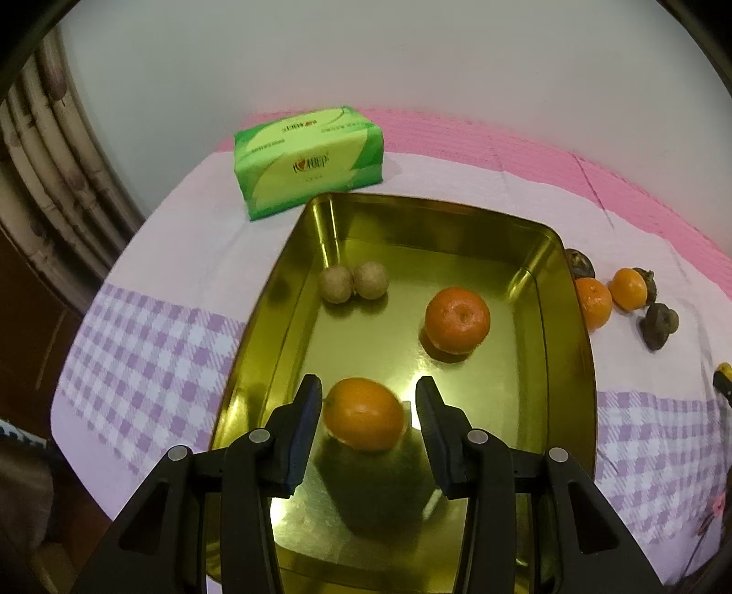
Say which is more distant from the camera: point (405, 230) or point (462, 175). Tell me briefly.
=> The farther one is point (462, 175).
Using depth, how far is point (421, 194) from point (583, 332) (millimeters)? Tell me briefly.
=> Somewhere around 192 millimetres.
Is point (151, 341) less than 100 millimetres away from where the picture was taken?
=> No.
